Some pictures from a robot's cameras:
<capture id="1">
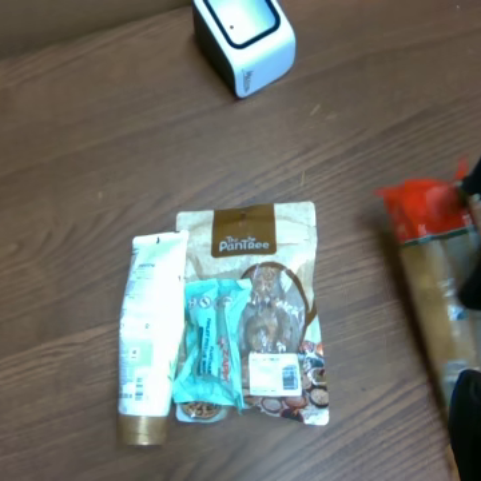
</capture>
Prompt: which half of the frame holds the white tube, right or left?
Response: left

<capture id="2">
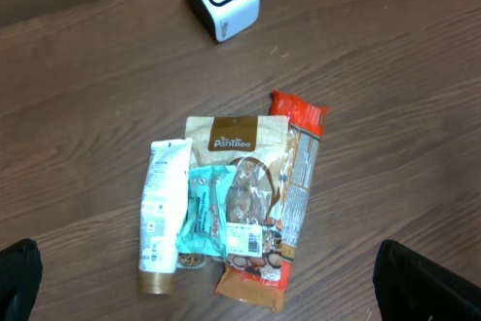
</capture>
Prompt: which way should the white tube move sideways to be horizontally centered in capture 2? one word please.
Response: right

